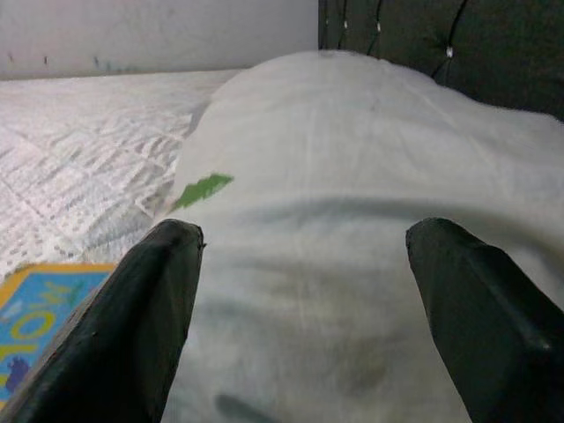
### i need the depth for the spot at x=48, y=166
60.5 centimeters

### Camera-to-spot at x=322, y=228 range?
18.0 centimeters

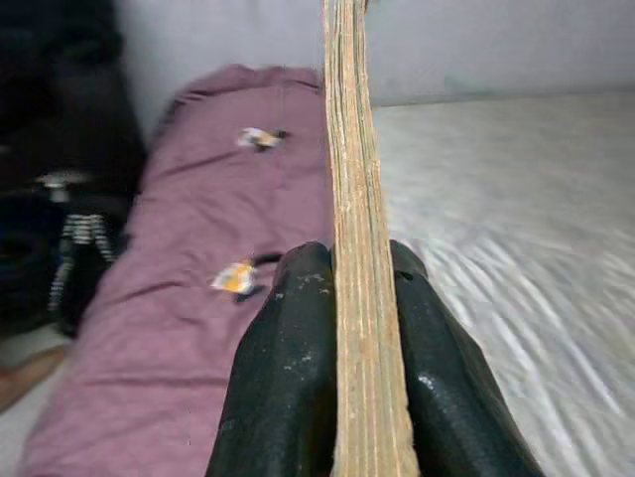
### i need the depth for the spot at x=555, y=286
60.1 centimeters

### Camera-to-spot at x=580, y=445 range?
41.9 centimeters

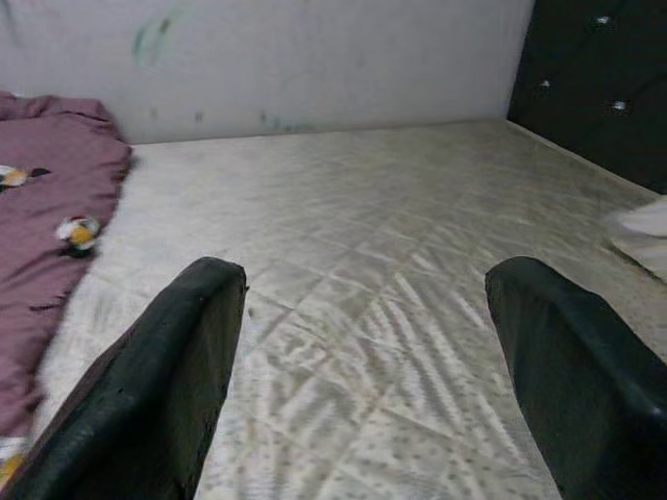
### i need the depth for the spot at x=282, y=313
63.2 centimeters

### Camera-to-spot at x=48, y=38 range?
103.2 centimeters

